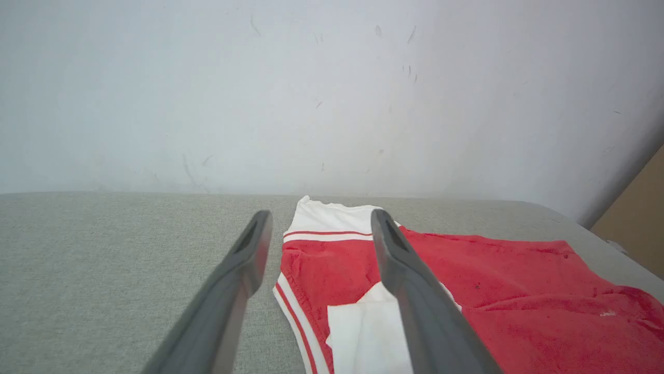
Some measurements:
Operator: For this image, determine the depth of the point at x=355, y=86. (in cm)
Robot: ~46.1 centimetres
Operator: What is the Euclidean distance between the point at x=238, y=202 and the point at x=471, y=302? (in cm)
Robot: ~30.8 centimetres
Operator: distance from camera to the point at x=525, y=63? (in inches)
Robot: ~20.1 inches
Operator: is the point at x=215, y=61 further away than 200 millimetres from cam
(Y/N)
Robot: Y
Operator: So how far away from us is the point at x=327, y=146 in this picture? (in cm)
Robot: ~51.1 centimetres
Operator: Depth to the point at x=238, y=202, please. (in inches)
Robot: ~14.5 inches
